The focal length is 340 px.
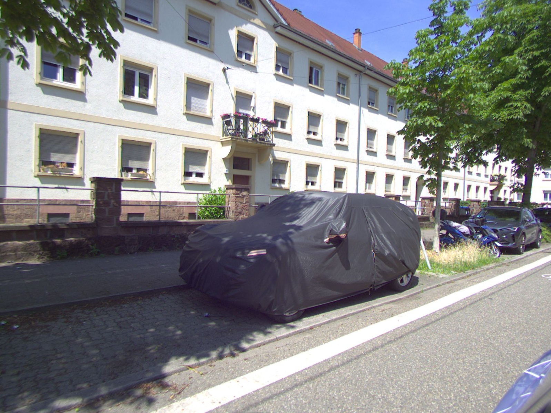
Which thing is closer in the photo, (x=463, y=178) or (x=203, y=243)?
(x=203, y=243)

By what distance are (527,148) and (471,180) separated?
24.4 meters

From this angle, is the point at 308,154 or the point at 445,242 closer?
the point at 445,242

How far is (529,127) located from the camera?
15634mm

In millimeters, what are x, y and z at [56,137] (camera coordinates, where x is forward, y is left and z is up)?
(11803, 7789, 2360)

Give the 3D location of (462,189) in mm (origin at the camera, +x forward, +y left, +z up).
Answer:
(36909, -19682, 1706)

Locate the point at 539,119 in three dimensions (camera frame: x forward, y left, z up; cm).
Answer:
(1562, -1165, 370)

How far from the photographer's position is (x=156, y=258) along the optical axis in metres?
7.02

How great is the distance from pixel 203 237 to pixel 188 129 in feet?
38.0

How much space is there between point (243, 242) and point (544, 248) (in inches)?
535

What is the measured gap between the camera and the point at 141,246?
7.75 meters

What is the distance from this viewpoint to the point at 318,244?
183 inches

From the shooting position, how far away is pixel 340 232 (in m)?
4.64

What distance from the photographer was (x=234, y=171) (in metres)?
16.9

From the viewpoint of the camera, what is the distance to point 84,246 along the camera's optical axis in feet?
22.8

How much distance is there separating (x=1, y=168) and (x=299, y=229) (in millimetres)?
11097

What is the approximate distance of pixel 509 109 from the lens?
1388 cm

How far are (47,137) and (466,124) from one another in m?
13.3

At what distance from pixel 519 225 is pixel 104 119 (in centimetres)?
1495

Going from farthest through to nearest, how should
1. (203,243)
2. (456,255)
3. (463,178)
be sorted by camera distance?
(463,178) > (456,255) > (203,243)

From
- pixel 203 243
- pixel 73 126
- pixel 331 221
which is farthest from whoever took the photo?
pixel 73 126

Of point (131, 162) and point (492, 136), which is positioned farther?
point (492, 136)

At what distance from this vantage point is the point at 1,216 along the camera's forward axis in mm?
10663
